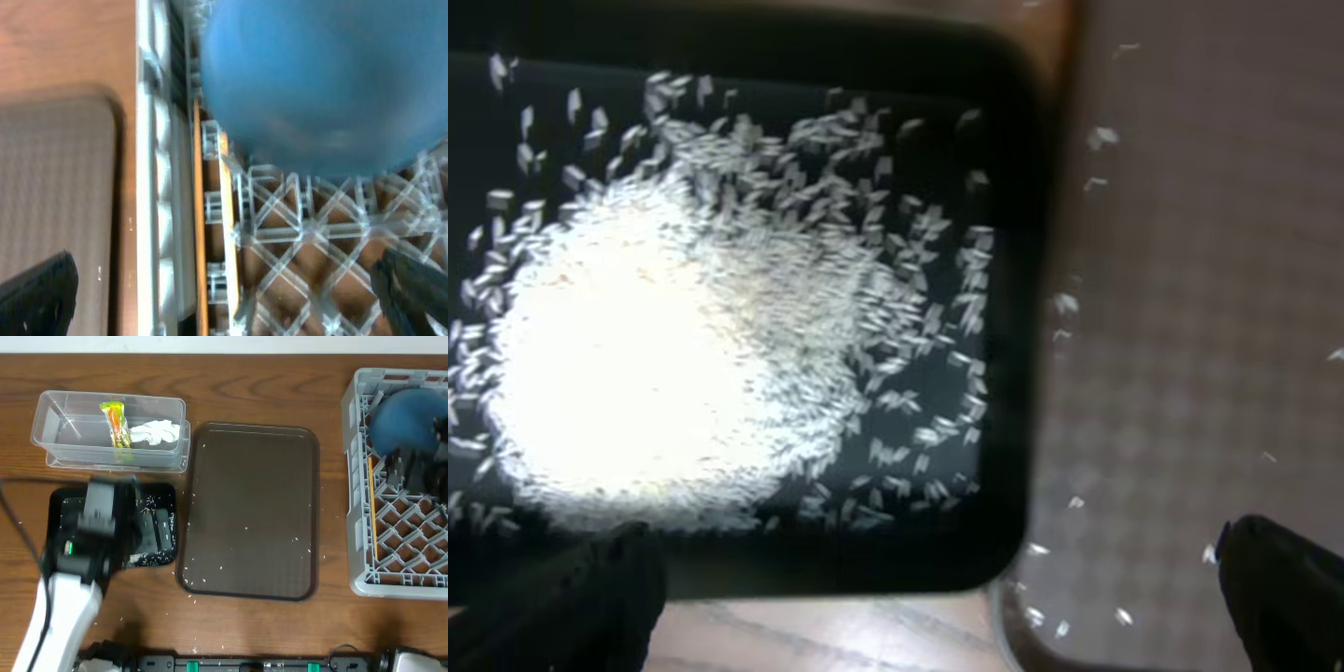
[INFO] closest between the black tray at (805, 58) and the spot at pixel (567, 638): the spot at pixel (567, 638)
[INFO] closest between the spot at pixel (690, 589) and the spot at pixel (1343, 510): the spot at pixel (690, 589)
[INFO] the spot at pixel (690, 589) to the black tray at (805, 58) straight line: 7.3in
